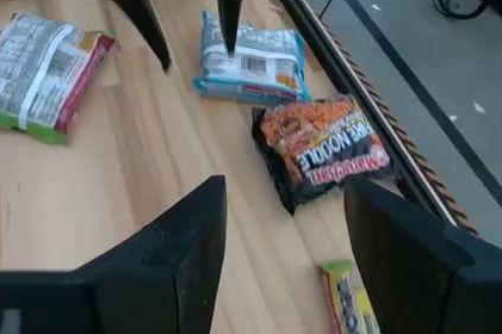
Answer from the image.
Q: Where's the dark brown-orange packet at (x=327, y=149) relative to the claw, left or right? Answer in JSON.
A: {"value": "right"}
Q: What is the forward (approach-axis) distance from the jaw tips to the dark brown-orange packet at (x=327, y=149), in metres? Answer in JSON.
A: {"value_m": 0.267}
